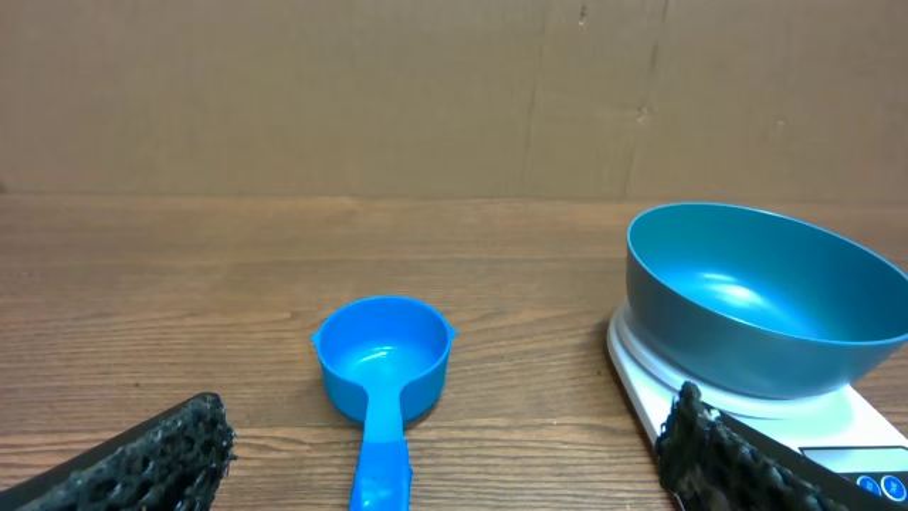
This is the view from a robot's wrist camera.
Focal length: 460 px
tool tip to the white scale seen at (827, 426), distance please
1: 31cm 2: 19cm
1
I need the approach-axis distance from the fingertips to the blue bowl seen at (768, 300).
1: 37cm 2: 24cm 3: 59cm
2
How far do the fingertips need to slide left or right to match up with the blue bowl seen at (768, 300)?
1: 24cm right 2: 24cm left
1
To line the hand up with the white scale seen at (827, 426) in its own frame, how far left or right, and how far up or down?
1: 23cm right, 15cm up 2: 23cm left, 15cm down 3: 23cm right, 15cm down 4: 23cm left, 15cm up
3
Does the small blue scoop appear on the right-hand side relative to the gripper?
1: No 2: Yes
1
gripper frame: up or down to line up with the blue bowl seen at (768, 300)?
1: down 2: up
1
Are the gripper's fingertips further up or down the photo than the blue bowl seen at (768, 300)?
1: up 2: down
2
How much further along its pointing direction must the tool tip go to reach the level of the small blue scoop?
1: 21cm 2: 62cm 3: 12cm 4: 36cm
1
